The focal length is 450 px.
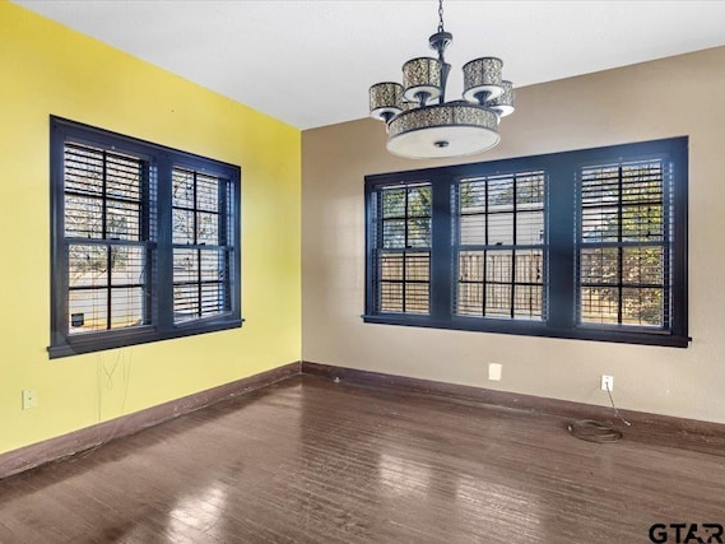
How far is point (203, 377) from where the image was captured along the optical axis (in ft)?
13.3

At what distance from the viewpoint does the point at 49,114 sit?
291 centimetres

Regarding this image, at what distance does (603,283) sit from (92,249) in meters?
4.04

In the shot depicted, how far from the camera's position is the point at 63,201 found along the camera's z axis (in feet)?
9.70

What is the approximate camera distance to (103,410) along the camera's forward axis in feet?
10.6

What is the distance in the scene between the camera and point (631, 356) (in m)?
3.70

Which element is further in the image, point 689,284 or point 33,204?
point 689,284

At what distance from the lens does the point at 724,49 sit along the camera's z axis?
3396mm

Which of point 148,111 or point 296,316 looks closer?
point 148,111

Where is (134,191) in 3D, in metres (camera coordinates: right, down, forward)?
(-1.81, -0.64, 3.50)

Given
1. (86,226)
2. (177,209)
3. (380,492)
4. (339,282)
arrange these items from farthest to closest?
(339,282) > (177,209) > (86,226) > (380,492)

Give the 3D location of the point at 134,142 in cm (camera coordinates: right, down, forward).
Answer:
(-177, -101, 343)

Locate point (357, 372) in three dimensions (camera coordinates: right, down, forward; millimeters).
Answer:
(-61, 1107, 4942)

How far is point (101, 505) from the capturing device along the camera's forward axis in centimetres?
235

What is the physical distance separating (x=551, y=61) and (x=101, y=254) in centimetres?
377

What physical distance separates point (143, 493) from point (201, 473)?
0.35m

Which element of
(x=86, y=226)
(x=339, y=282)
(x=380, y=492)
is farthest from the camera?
(x=339, y=282)

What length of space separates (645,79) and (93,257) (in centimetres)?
444

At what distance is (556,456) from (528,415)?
0.85m

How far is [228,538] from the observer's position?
2097 mm

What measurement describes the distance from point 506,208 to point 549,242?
505 millimetres

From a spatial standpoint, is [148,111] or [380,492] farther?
[148,111]

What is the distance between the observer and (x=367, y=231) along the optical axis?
4.89 meters
